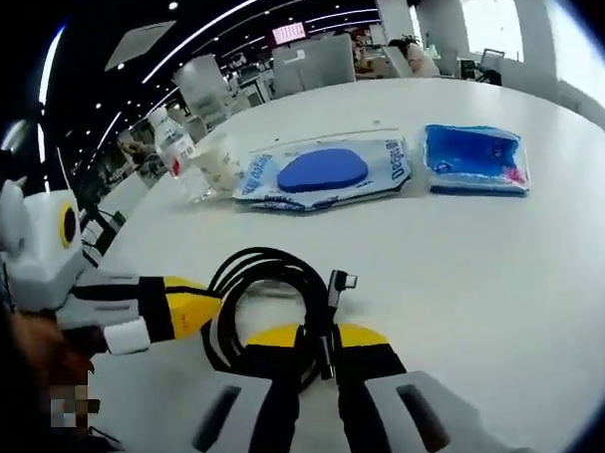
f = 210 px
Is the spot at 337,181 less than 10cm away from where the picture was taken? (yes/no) no
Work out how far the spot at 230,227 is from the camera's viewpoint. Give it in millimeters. The camera is 260mm from the spot at 230,227.
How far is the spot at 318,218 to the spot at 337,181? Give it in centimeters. Close to 4.9cm.
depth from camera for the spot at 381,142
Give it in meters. Looks like 0.256m.
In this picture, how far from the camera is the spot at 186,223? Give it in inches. 12.3in, roughly.
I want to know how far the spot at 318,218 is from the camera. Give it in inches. I'd say 8.6in.
